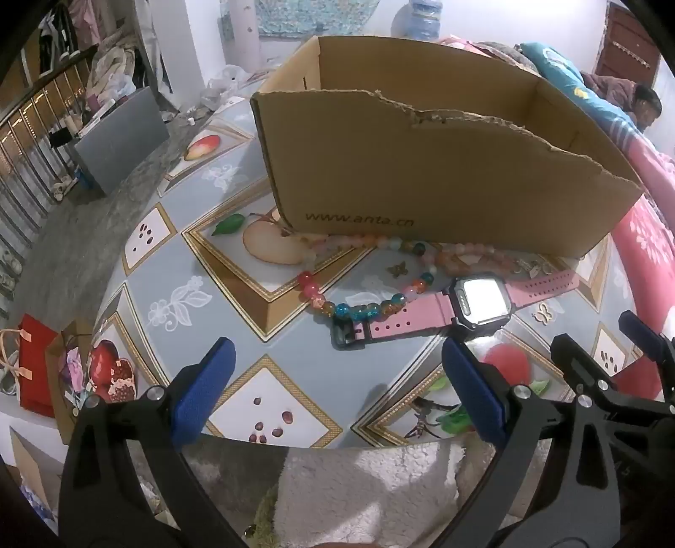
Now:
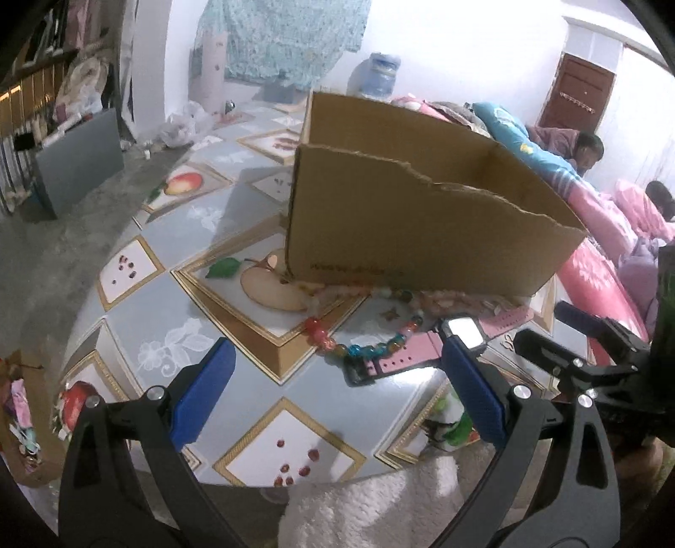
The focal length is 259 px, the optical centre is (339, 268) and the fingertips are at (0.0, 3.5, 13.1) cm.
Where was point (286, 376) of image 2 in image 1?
[272, 333]
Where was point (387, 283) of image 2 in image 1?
[398, 233]
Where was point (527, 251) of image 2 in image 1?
[569, 202]
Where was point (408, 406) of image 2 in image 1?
[398, 379]
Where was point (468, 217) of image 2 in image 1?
[480, 151]
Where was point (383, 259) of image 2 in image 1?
[386, 207]
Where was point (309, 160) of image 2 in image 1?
[267, 106]
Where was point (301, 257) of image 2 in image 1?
[293, 209]
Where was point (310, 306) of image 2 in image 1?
[306, 259]
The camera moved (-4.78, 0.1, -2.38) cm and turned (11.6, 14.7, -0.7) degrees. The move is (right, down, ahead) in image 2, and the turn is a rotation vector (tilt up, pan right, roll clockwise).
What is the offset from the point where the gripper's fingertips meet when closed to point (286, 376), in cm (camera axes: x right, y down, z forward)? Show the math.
Match in image 1: (272, 333)
Lens distortion: small
Without the rotation = (272, 333) rotated by (-11.6, -14.7, 0.7) degrees = (183, 403)
Shift in x = 183 − 286 = -103 px
Pixels from centre = 183 − 339 = -156 px
Depth = (focal length × move right − pixels from centre × move ahead) ÷ shift = (259 × (-4.78) − (-156) × (-2.38)) ÷ (-103) = (-1238.02 − 371.28) ÷ (-103) = -1609.3 ÷ (-103) = 15.6 cm
Right of the camera ≈ -3.4 cm
Down from the camera ≈ 7.1 cm
From the fingertips = (right, down, depth) − fingertips = (-3.4, 7.1, 15.6) − (0.0, 3.5, 13.1) = (-3.4, 3.6, 2.5) cm
Would closing now pinch that exact spot? no
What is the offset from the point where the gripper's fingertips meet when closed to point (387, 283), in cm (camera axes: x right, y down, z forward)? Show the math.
Match in image 1: (398, 233)
Lens distortion: small
Without the rotation = (398, 233) rotated by (-11.6, -14.7, 0.7) degrees = (330, 286)
Shift in x = 330 − 387 = -57 px
Pixels from centre = 330 − 339 = -9 px
Depth = (focal length × move right − pixels from centre × move ahead) ÷ shift = (259 × (-4.78) − (-9) × (-2.38)) ÷ (-57) = (-1238.02 − 21.42) ÷ (-57) = -1259.44 ÷ (-57) = 22.1 cm
Right of the camera = (x − centre x) × depth ÷ focal length = (387 − 339) × 22.1 ÷ 259 = 4.1 cm
Down from the camera = (y − centre y) × depth ÷ focal length = (283 − 268) × 22.1 ÷ 259 = 1.3 cm
From the fingertips = (right, down, depth) − fingertips = (4.1, 1.3, 22.1) − (0.0, 3.5, 13.1) = (4.1, -2.2, 9.0) cm
Would closing now pinch that exact spot? no
